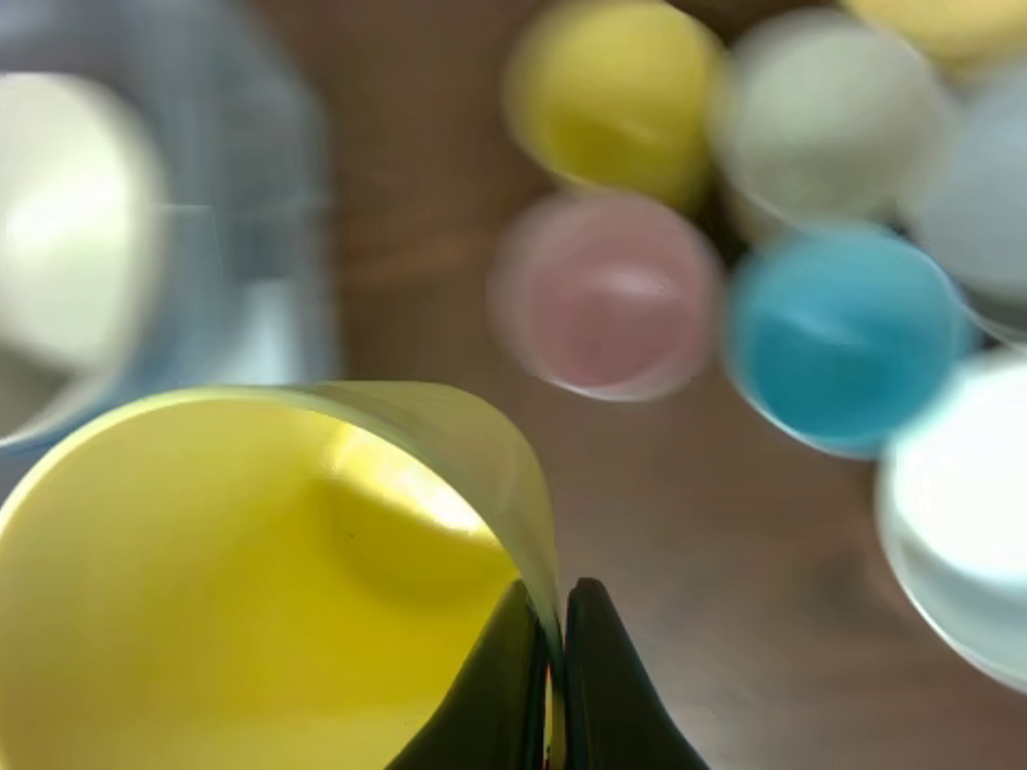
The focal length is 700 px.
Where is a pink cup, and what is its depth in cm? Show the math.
Position in the image: (608, 268)
Endpoints: (606, 195), (606, 398)
Apparent size = 398 - 195 = 203 px
Physical size ~ 7.5 cm
Distance = focal length * physical size / apparent size = 700 * 7.5 / 203 = 25.9 cm
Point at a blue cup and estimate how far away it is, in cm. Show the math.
Position in the image: (850, 334)
Endpoints: (750, 259), (929, 402)
Apparent size = sqrt((929 - 750)**2 + (402 - 259)**2) = 229 px
Physical size ~ 7.6 cm
Distance = focal length * physical size / apparent size = 700 * 7.6 / 229 = 23.2 cm
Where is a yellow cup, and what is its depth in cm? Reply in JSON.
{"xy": [262, 546], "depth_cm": 14.4}
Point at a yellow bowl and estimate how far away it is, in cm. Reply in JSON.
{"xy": [619, 56], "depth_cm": 28.2}
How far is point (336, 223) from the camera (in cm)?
37.5
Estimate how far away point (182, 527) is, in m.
0.127
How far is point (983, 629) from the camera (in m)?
0.274
